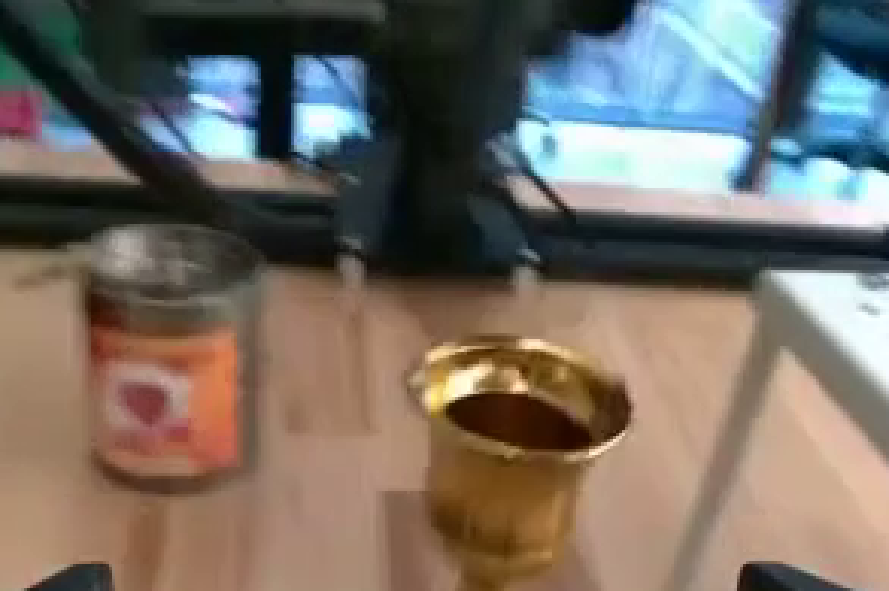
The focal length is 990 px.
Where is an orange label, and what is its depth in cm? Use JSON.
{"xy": [162, 374], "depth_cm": 38.7}
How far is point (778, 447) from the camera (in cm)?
48.7
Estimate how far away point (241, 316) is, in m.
0.391
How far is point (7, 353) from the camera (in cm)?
50.5
